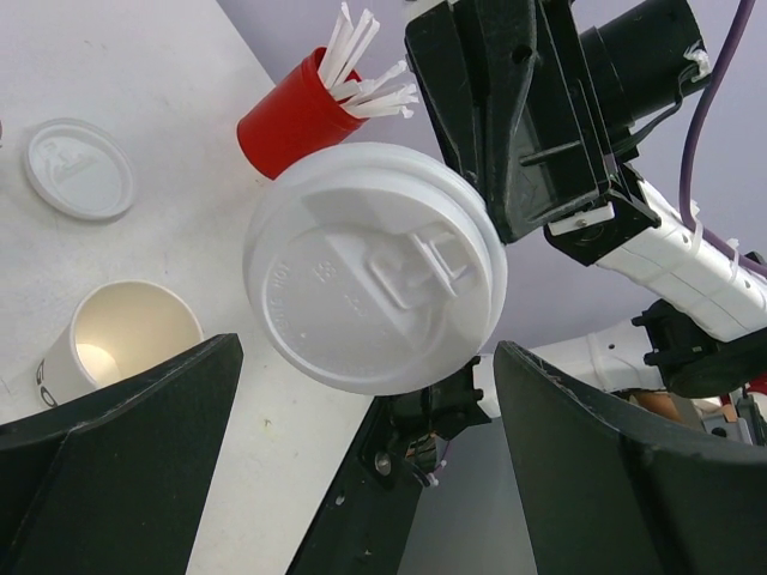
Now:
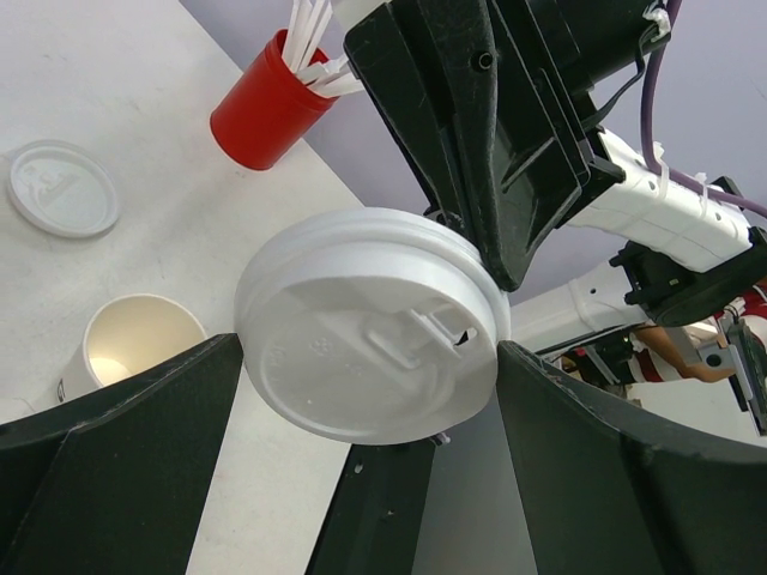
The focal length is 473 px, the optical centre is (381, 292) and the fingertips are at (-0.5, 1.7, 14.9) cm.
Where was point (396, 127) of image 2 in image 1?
[434, 104]
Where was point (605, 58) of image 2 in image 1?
[647, 95]
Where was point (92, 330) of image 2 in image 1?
[83, 311]
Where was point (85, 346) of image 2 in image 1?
[73, 329]
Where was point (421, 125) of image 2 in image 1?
[457, 103]
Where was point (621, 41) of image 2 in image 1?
[663, 81]
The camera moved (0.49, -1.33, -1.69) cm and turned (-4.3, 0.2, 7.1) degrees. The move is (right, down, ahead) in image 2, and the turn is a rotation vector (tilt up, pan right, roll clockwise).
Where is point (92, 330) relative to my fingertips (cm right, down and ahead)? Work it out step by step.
Match in image 1: (83, 311)
Lens distortion: small
With the camera's turn undone = (83, 311) rotated by (4.3, -0.2, -7.1) degrees = (84, 312)
Parallax in y = 312 - 330 = -18 px
Pixels from centre = 312 - 292 = 20 px
Depth = (focal length * move down - pixels from centre * move ahead) / parallax = (473 * (-1.33) - 20 * (-1.69)) / (-18) = (-629.09 - (-33.8)) / (-18) = -595.29 / (-18) = 33.1 cm
Right of the camera ≈ -20.4 cm
Down from the camera ≈ 2.6 cm
Offset = (right, down, depth) - fingertips = (-20.4, 2.6, 33.1) - (-0.5, 1.7, 14.9) = (-19.9, 0.9, 18.2) cm
Would the fingertips close on that exact spot? no
